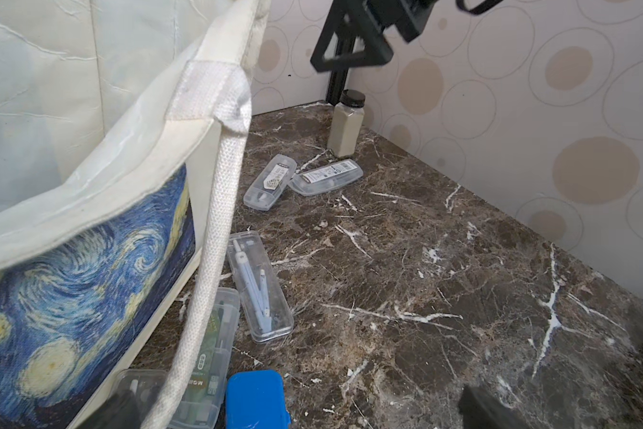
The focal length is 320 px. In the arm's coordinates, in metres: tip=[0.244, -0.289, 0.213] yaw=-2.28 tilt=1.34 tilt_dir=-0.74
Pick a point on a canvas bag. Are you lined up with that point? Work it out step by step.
Canvas bag: pixel (49, 66)
Going straight down, the gripper lands: below the picture
Error right in the picture ≈ -0.192 m
Error up in the picture ≈ 0.216 m
Picture right, in the arm's axes = (cos(yaw), sin(yaw)) = (cos(-2.28), sin(-2.28)) = (-0.651, -0.759)
Picture up, in the arm's axes = (-sin(yaw), cos(yaw)) = (0.759, -0.651)
Move = error right × picture right + error up × picture up = -0.192 × (-0.651, -0.759) + 0.216 × (0.759, -0.651) = (0.289, 0.005) m
Goal = tip + move = (0.244, -0.289) + (0.289, 0.005) = (0.533, -0.284) m
Length of the move = √(0.289² + 0.005²) = 0.289 m
Lined up (within 0.02 m)? 0.289 ≥ 0.02, so no
